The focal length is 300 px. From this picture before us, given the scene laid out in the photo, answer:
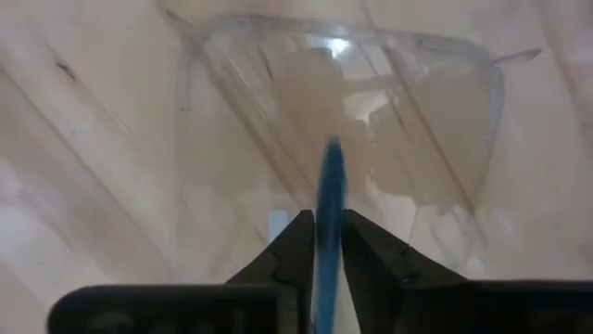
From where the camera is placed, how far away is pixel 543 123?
0.14 m

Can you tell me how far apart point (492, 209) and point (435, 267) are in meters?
0.11

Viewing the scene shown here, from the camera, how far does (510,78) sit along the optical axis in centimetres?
13.2

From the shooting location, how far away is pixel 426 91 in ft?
0.44

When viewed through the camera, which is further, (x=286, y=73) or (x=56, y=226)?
(x=56, y=226)

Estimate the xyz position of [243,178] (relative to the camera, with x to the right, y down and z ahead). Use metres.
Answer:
(-0.026, 0.005, 0.147)

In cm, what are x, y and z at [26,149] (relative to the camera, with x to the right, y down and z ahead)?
(-13.3, -0.9, 14.6)

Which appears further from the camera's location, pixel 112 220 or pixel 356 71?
pixel 112 220

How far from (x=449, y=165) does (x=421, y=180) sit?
15 mm

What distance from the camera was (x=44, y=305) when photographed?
0.552 ft

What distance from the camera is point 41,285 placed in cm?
16.5

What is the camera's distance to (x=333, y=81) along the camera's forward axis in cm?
13.5

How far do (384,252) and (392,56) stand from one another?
9.5 cm

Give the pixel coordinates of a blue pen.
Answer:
[326, 223]

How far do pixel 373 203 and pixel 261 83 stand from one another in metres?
0.08

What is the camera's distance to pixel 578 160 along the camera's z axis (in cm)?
14.1

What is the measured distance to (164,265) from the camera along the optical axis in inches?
6.30

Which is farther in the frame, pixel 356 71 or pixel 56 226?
pixel 56 226

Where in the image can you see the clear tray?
(435, 102)
